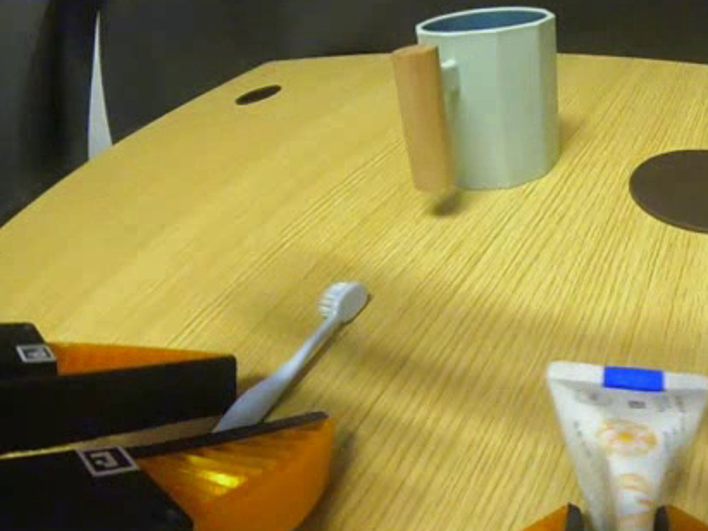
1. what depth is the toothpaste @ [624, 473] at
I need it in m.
About 0.125 meters
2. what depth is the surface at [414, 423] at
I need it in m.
About 0.198 meters
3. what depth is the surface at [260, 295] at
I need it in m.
About 0.293 meters
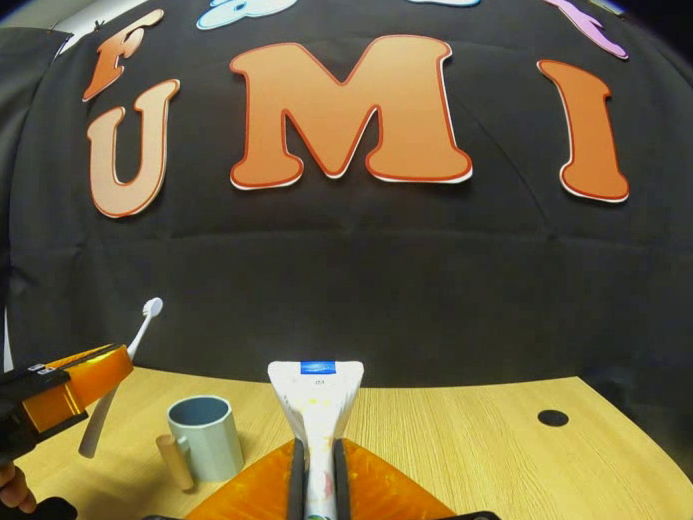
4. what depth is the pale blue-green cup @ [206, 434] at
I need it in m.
About 0.257 meters
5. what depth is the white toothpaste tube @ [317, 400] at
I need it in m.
About 0.136 meters
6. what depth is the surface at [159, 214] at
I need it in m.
About 0.532 meters
